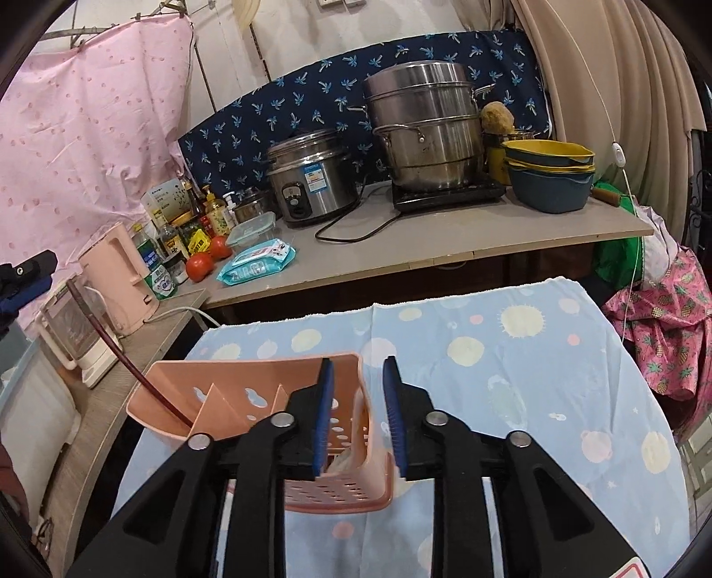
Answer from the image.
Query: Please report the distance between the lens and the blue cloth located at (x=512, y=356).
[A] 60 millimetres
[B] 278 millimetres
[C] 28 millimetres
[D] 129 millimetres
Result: B
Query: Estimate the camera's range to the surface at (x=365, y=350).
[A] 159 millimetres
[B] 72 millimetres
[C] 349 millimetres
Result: C
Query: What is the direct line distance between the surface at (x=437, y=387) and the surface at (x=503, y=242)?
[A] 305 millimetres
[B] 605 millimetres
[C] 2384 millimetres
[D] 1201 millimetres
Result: A
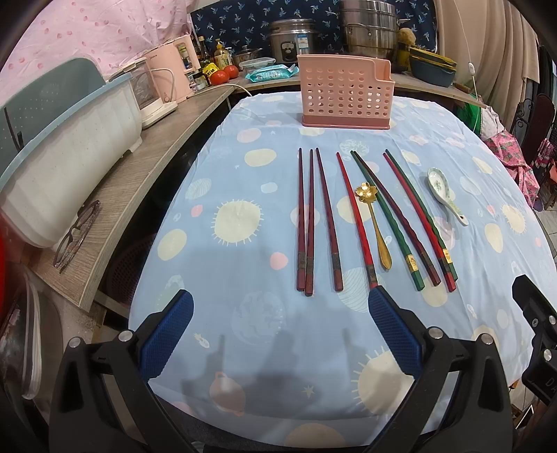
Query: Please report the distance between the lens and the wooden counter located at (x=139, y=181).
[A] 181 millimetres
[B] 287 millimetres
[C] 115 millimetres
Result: B
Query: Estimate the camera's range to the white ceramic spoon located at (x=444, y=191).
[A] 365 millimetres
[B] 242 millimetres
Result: B
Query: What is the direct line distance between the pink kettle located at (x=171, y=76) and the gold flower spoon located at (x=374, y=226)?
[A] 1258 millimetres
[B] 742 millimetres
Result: B
